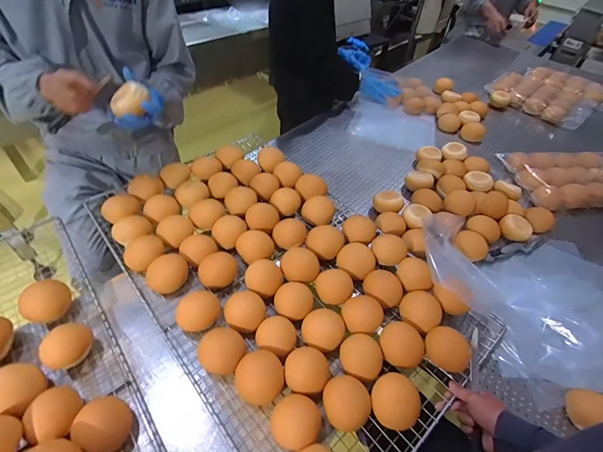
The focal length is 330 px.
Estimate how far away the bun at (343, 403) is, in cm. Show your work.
Edges: (345, 374), (345, 431)
Actual size: about 9.5 cm
Size in the image = 431 - 374 = 57 px
Distance = focal length * actual size / size in the image = 330 * 9.5 / 57 = 55.0 cm
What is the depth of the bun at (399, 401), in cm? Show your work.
Edges: (396, 372), (397, 431)
Actual size: about 9.8 cm
Size in the image = sqrt((397 - 396)^2 + (431 - 372)^2) = 59 px
Distance = focal length * actual size / size in the image = 330 * 9.8 / 59 = 54.8 cm
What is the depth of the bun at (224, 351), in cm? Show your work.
Edges: (196, 350), (246, 350)
Actual size: about 8.9 cm
Size in the image = 246 - 196 = 50 px
Distance = focal length * actual size / size in the image = 330 * 8.9 / 50 = 58.7 cm
